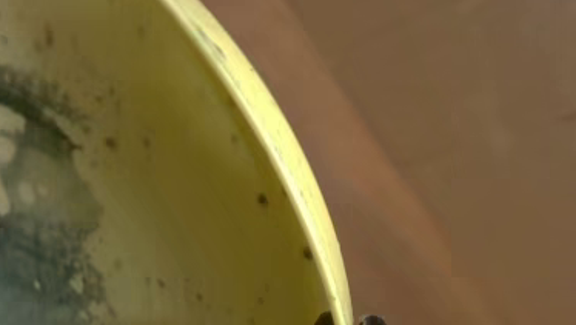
Input: In this picture, how far from the camera is the point at (82, 139)? Answer in a sentence.
Output: The point at (82, 139) sits 0.121 m from the camera.
Input: What depth would a depth sensor at the camera report for the point at (407, 219)? Answer in a sentence.
Output: Relative to the camera, the point at (407, 219) sits at a depth of 0.518 m.
Input: From the camera's point of view, how much farther is the point at (479, 313) than the point at (114, 287)? Answer in a sentence.
Output: The depth gap between the point at (114, 287) and the farther point at (479, 313) is 0.450 m.
Input: For this image, determine the depth of the point at (490, 268). Answer in a sentence.
Output: Relative to the camera, the point at (490, 268) sits at a depth of 0.598 m.
